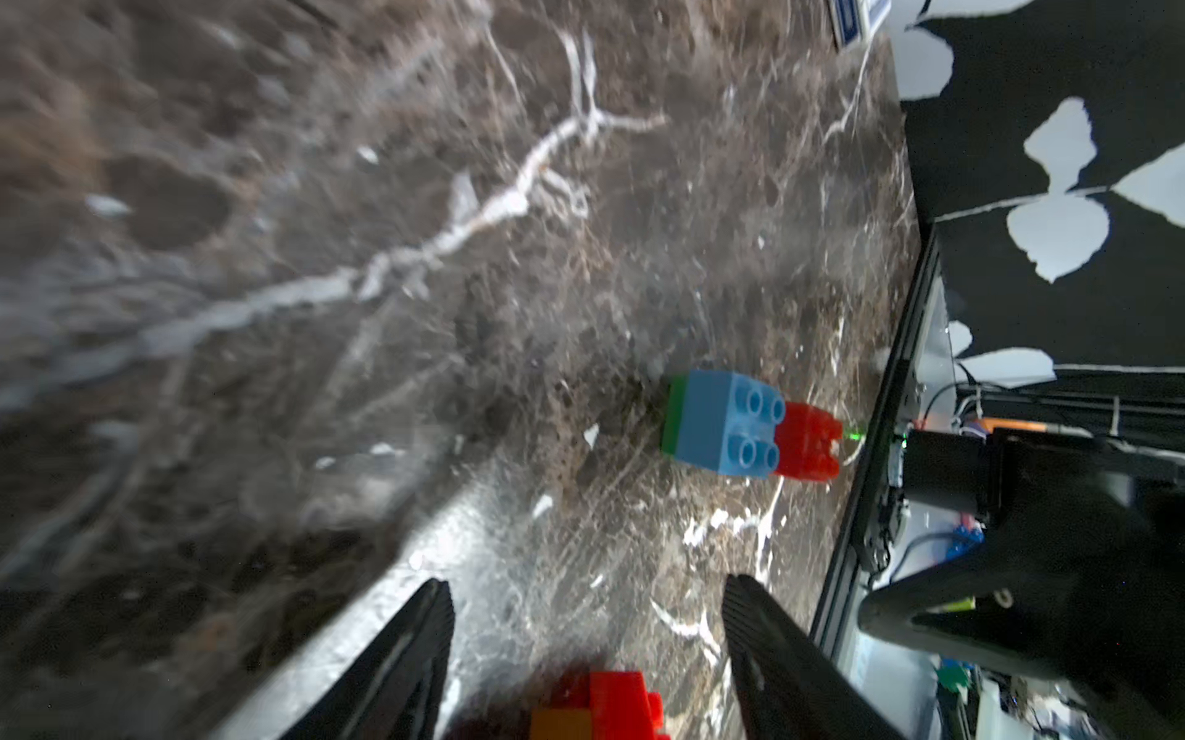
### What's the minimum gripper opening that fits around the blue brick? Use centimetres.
approx. 3.5 cm

